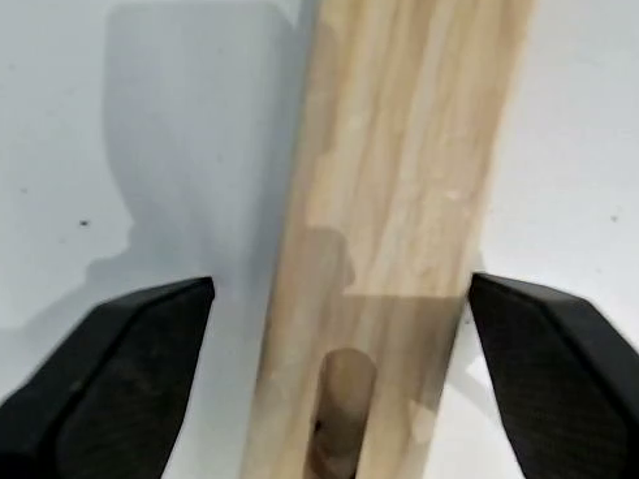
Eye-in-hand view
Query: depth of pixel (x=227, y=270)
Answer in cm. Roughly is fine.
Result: 10 cm
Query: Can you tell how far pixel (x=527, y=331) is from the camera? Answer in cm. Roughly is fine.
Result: 7 cm
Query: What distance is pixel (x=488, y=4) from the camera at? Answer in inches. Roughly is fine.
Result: 3 in
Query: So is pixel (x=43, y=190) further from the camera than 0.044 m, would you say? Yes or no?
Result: Yes
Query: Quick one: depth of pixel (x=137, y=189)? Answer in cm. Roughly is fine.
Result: 10 cm
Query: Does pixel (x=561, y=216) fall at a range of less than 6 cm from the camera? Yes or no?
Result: No
